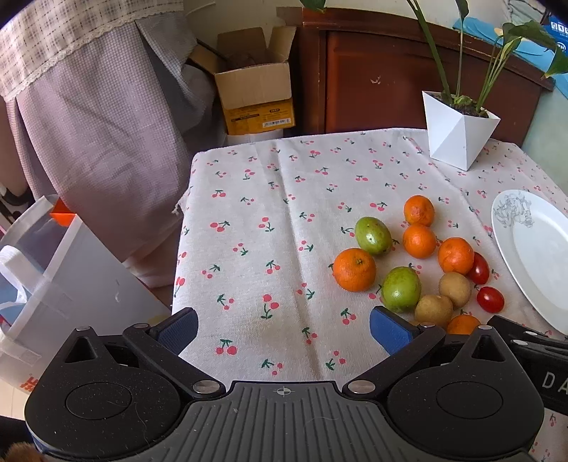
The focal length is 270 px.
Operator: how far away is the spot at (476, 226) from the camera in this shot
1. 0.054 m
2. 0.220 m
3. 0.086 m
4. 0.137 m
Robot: 2
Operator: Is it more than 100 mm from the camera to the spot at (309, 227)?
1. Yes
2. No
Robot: 1
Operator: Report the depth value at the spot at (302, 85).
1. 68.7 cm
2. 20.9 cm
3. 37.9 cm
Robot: 3
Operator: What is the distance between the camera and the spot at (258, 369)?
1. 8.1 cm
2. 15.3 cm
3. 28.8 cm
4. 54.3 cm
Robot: 2
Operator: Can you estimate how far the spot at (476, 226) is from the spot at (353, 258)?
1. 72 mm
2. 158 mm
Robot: 2
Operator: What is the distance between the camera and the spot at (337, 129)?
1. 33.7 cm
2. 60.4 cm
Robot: 1
